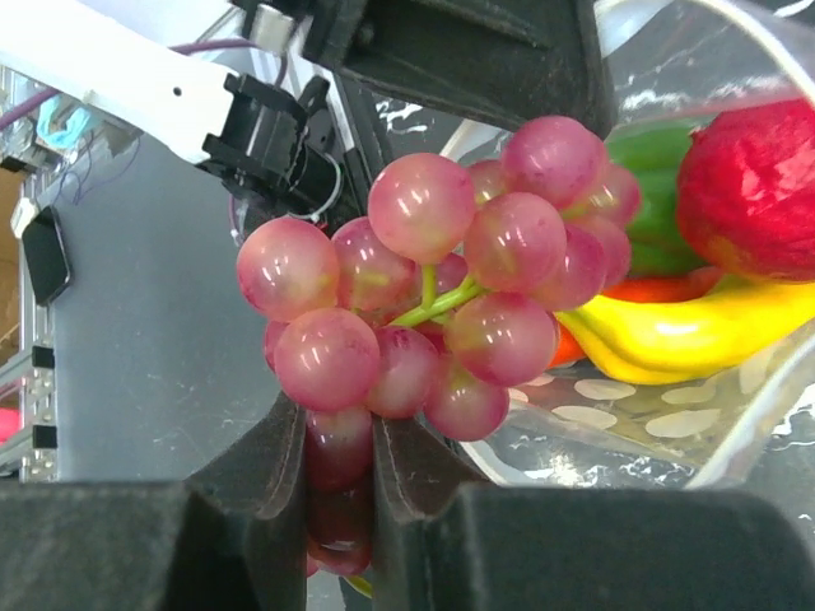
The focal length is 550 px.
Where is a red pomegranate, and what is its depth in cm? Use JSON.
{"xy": [782, 213], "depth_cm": 19.4}
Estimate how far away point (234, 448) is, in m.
0.091
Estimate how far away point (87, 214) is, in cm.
76.7
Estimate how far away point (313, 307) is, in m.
0.109
